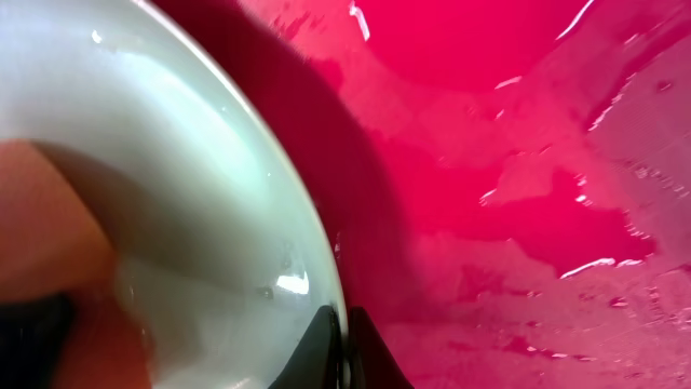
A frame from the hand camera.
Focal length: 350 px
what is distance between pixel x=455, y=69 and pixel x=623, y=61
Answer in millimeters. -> 32 mm
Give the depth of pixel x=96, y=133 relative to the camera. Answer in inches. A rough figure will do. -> 4 in
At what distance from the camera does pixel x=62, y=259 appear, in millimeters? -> 104 mm
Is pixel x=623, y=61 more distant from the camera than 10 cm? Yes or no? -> no
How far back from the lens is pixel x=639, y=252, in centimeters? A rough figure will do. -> 8 cm
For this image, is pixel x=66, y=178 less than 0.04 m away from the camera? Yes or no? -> no
